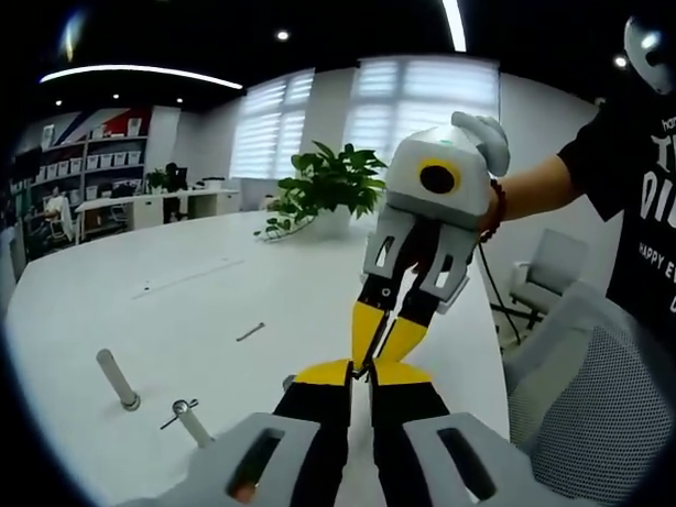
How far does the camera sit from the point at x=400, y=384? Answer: about 80 millimetres
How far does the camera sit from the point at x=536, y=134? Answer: about 1503 millimetres
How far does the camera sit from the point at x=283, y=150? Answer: about 3246 millimetres
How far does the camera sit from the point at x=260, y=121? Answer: about 3449 millimetres
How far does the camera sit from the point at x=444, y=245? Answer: about 156 millimetres
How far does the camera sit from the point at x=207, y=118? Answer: about 4302 millimetres
